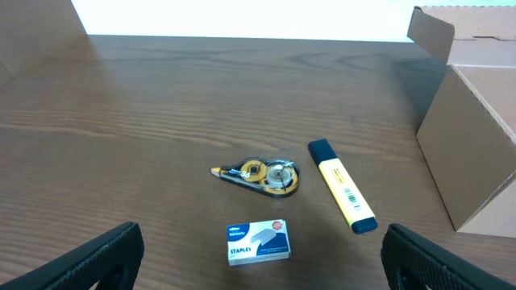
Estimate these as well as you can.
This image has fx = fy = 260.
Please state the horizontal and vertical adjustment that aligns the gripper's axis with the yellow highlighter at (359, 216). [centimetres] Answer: Right 9.1 centimetres and down 9.1 centimetres.
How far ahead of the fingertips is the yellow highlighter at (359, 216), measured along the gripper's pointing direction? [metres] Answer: ~0.116 metres.
